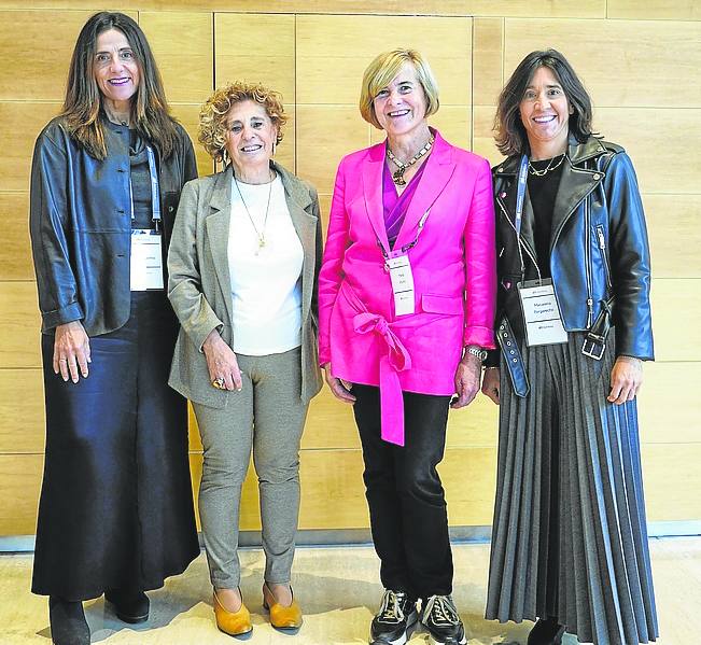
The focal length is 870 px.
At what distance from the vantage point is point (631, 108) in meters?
3.41

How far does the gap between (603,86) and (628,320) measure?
140 centimetres

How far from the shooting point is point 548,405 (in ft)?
8.05

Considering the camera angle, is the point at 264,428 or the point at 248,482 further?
the point at 248,482

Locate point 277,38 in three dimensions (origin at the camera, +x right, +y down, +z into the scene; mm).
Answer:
(-276, -1070, 3293)

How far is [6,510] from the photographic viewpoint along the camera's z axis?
3.42 metres

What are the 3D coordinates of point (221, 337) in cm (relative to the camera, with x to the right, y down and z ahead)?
(-38, 4, 260)

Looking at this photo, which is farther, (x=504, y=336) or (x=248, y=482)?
(x=248, y=482)

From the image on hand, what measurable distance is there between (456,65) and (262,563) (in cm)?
205

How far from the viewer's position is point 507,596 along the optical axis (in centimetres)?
255

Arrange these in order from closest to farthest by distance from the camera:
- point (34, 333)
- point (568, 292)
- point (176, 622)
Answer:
point (568, 292)
point (176, 622)
point (34, 333)

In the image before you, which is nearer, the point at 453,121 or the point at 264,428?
the point at 264,428

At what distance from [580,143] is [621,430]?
79cm

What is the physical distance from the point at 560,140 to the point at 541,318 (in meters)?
0.50

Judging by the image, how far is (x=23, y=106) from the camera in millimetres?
3260

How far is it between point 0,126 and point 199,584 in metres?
1.84

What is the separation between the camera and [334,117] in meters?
3.35

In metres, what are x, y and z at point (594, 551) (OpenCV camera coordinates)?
(0.67, 0.63, 2.40)

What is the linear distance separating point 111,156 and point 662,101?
7.00ft

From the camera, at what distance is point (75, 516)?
2604mm

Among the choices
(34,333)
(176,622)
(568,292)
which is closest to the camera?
(568,292)

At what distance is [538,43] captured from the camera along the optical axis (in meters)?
3.35

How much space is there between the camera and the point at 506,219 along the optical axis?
2469 mm
